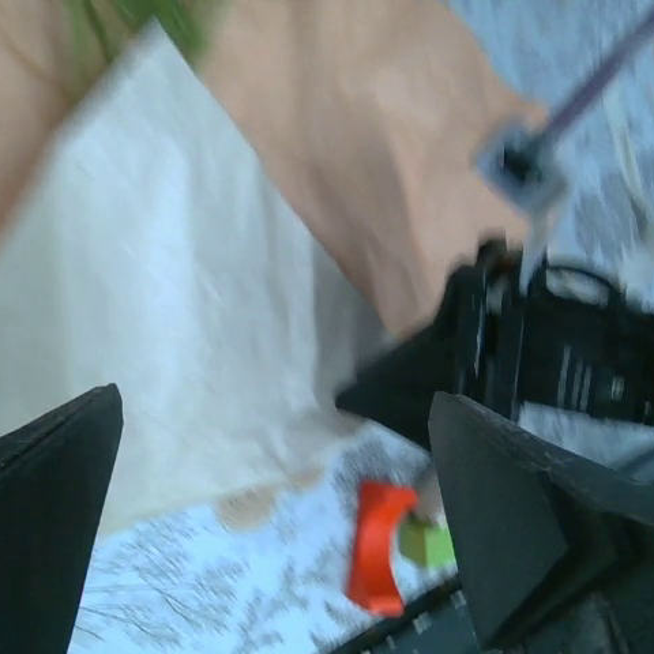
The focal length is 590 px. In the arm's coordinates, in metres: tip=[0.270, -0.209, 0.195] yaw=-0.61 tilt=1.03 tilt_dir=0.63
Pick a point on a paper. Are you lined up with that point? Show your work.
Paper: pixel (162, 286)
Going straight down, the gripper lands at: (118, 391)
Gap right in the picture ≈ 0.020 m
Gap up in the picture ≈ 0.055 m
Picture right, in the arm's axes = (cos(yaw), sin(yaw)) = (cos(-0.61), sin(-0.61)) = (0.820, -0.573)
Picture up, in the arm's axes = (-sin(yaw), cos(yaw)) = (0.573, 0.820)
Move = gap right × picture right + gap up × picture up = 0.020 × (0.820, -0.573) + 0.055 × (0.573, 0.820) = (0.048, 0.034) m
Goal = tip + move = (0.270, -0.209) + (0.048, 0.034) = (0.318, -0.175) m
Length of the move = √(0.048² + 0.034²) = 0.059 m
Lined up (within 0.02 m)? 0.059 ≥ 0.02, so no
